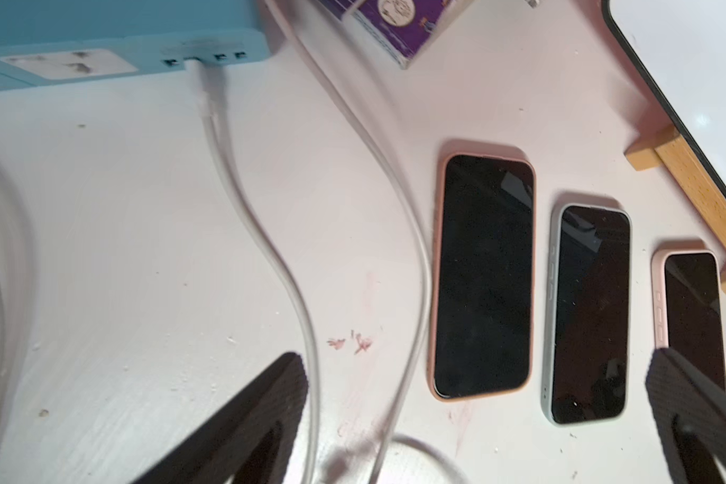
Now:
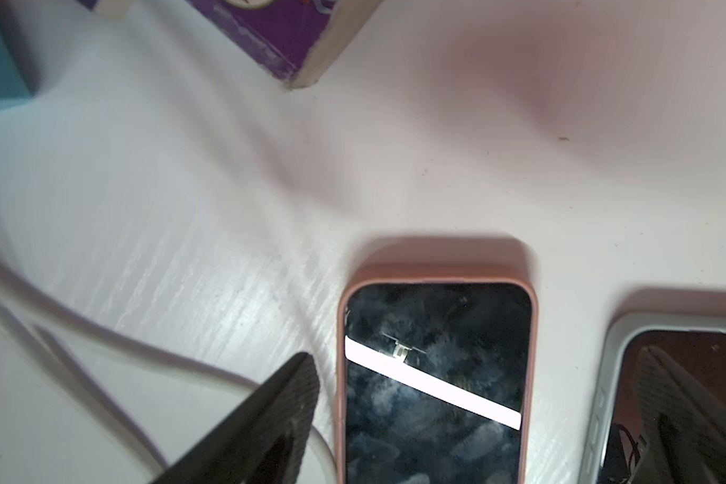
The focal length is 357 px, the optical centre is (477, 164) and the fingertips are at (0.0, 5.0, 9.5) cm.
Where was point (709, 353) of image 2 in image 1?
[601, 221]
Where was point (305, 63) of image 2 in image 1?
[417, 51]
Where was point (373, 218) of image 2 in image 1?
[445, 132]
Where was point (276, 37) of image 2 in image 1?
[406, 39]
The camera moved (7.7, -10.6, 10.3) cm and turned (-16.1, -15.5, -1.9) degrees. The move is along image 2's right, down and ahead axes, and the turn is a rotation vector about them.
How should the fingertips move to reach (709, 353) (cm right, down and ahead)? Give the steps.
In image 1: (601, 221)
Lens distortion: small
Corrected for the turn = (601, 221) rotated by (16.1, 15.5, 1.9) degrees = (722, 127)
Disparity in y = 127 - 353 = -226 px
Pixels from centre = 127 - 164 = -37 px
Depth = (focal length * move down - pixels from centre * move ahead) / disparity = (357 * (-10.6) - (-37) * 10.3) / (-226) = (-3784.2 - (-381.1)) / (-226) = -3403.1 / (-226) = 15.1 cm
Right of the camera ≈ 9.9 cm
Down from the camera ≈ 7.5 cm
From the fingertips = (right, down, depth) - fingertips = (9.9, 7.5, 15.1) - (0.0, 5.0, 9.5) = (9.9, 2.5, 5.6) cm
Is that point where the fingertips would close? no
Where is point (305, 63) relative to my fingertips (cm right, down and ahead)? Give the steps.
In image 1: (417, 51)
Lens distortion: small
Corrected for the turn = (417, 51) rotated by (16.1, 15.5, 1.9) degrees = (519, -73)
Disparity in x = 519 - 305 = 214 px
Pixels from centre = 519 - 477 = 42 px
Depth = (focal length * move right - pixels from centre * move ahead) / disparity = (357 * 7.7 - 42 * 10.3) / 214 = (2748.9 - 432.6) / 214 = 2316.3 / 214 = 10.8 cm
Right of the camera ≈ -5.2 cm
Down from the camera ≈ -2.9 cm
From the fingertips = (right, down, depth) - fingertips = (-5.2, -2.9, 10.8) - (0.0, 5.0, 9.5) = (-5.2, -7.9, 1.3) cm
Is that point where the fingertips would close? no
